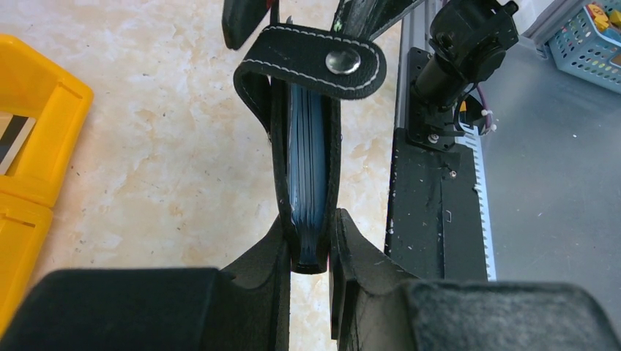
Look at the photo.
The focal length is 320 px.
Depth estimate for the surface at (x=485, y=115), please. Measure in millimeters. 478 mm.
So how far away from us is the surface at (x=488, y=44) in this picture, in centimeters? 33.8 cm.
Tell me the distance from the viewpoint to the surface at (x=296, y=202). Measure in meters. 0.106 m.
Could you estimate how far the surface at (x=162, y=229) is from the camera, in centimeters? 27.7 cm.
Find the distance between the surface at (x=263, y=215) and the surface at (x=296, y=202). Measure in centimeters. 21.1 cm.
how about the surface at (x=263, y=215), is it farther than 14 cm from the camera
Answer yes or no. Yes.
